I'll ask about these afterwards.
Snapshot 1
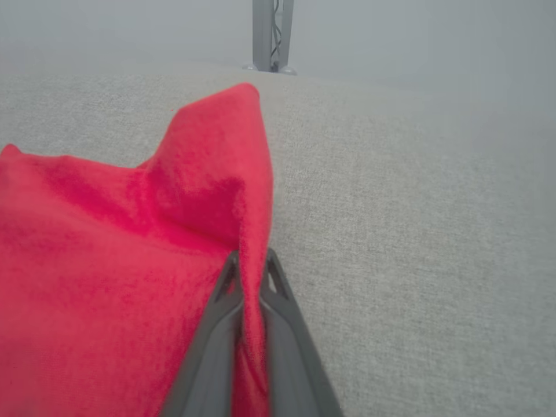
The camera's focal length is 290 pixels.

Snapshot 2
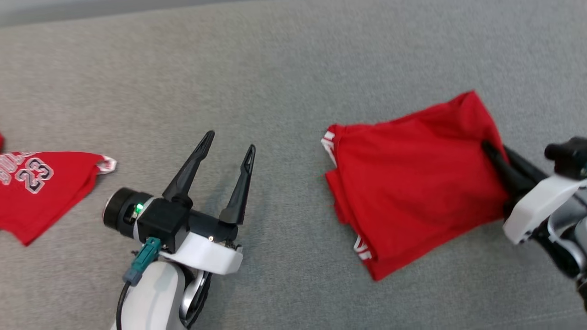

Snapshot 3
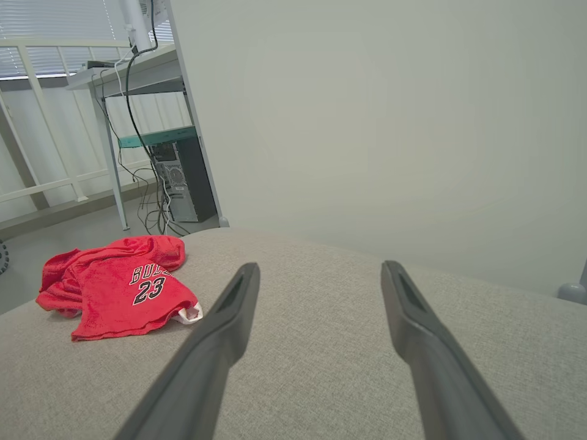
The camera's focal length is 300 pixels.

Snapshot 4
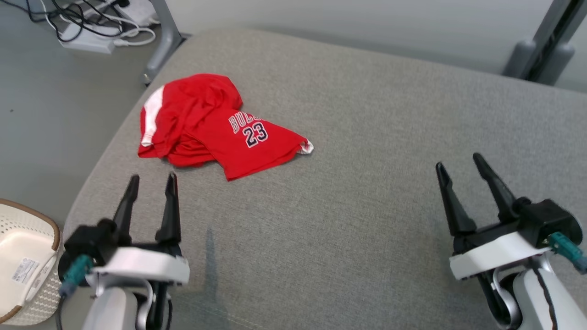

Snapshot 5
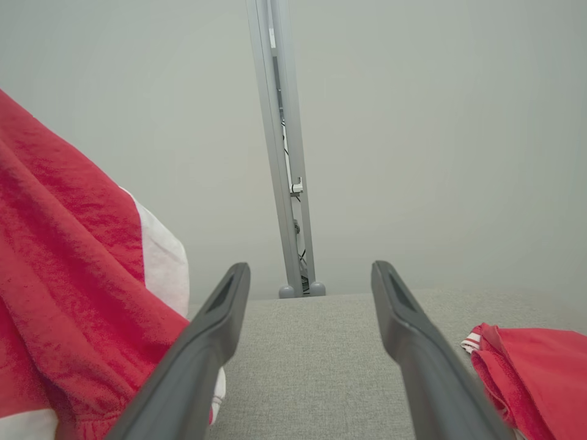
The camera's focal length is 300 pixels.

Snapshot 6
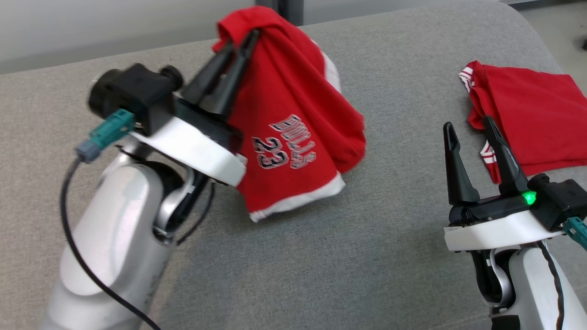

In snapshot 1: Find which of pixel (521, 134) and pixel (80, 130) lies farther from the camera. Checking pixel (521, 134) against pixel (80, 130), the farther from the camera turns out to be pixel (521, 134).
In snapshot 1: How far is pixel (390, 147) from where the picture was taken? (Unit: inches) Relative to the camera, pixel (390, 147) sits at a depth of 8.8 inches.
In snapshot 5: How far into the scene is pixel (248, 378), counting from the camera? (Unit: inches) From the look of it, pixel (248, 378) is 11.5 inches from the camera.
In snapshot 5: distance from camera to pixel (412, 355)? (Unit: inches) The distance between the lens and pixel (412, 355) is 2.8 inches.
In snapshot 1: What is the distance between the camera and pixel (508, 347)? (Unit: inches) Looking through the camera, pixel (508, 347) is about 5.3 inches away.
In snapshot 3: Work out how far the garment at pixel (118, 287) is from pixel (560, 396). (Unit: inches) The vector from the garment at pixel (118, 287) to pixel (560, 396) has a length of 16.4 inches.
